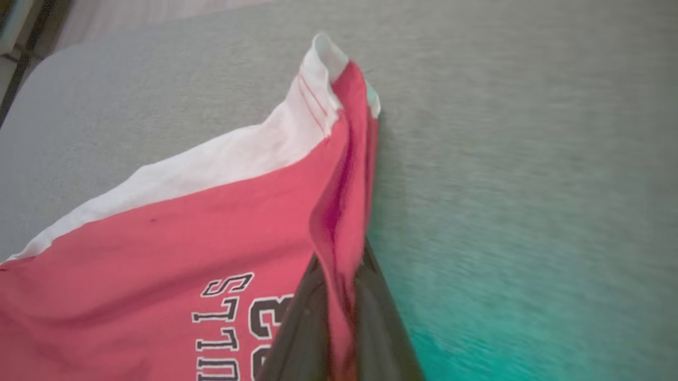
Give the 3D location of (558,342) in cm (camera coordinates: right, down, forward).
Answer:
(6.6, 3.9, 7.6)

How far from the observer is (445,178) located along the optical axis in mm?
99

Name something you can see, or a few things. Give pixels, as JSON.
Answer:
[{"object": "garment", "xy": [344, 211]}]

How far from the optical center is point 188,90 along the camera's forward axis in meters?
0.18

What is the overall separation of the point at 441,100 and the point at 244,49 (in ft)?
0.45

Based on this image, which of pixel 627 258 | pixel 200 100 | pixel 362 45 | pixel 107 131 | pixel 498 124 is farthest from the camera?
pixel 107 131

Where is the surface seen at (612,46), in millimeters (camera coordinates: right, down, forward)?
(101, -61, 90)

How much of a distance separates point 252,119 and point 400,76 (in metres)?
0.08

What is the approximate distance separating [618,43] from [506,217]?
80mm

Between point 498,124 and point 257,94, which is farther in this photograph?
point 257,94

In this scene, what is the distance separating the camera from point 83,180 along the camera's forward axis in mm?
213

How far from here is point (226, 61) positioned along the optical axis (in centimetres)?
17.4

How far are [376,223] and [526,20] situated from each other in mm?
106

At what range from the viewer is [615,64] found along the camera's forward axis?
0.287 ft

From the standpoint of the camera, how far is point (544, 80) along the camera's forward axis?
95 millimetres

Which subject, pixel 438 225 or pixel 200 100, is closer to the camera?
pixel 438 225

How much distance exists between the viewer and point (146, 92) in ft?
0.67

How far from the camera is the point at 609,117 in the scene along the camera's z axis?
0.08 m
